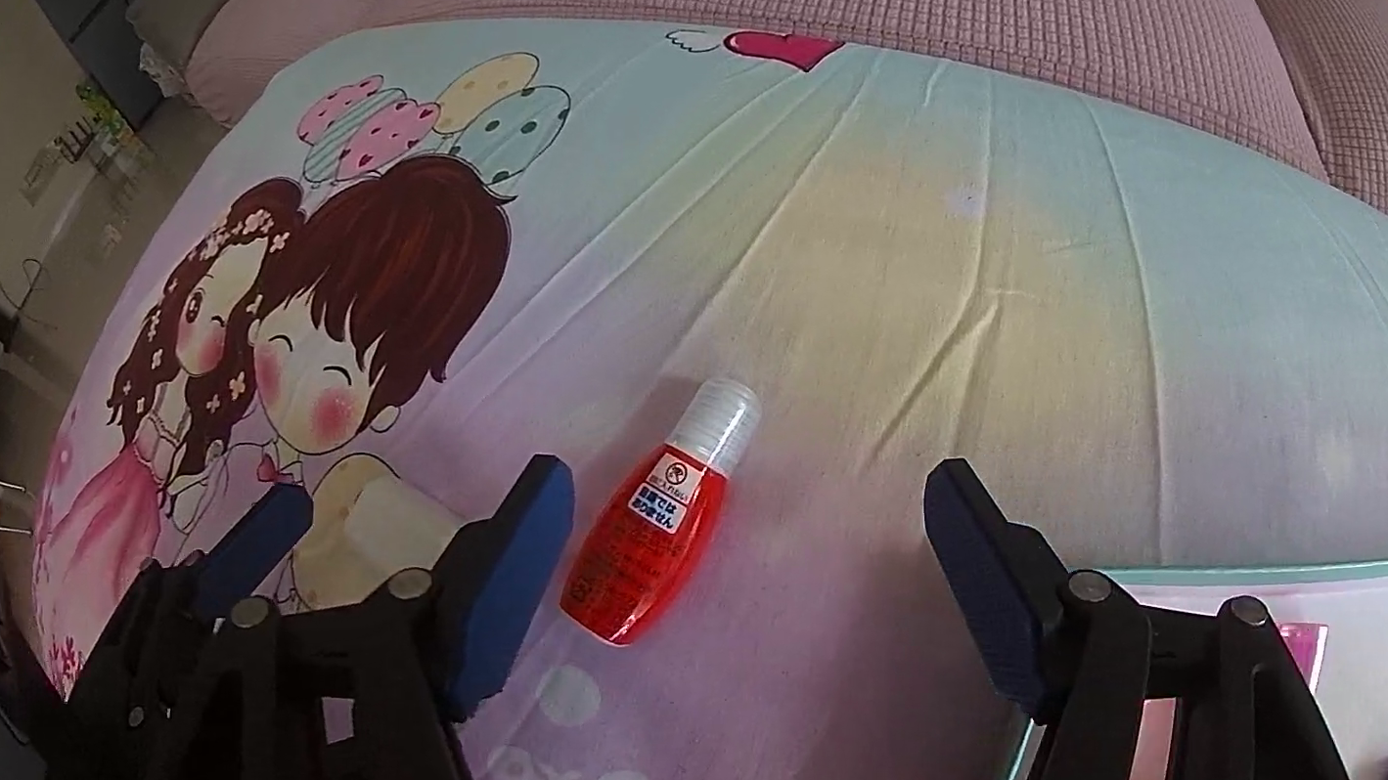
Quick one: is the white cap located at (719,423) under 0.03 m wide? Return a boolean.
True
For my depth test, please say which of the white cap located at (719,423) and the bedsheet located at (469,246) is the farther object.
The bedsheet
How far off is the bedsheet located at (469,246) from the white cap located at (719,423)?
0.13 m
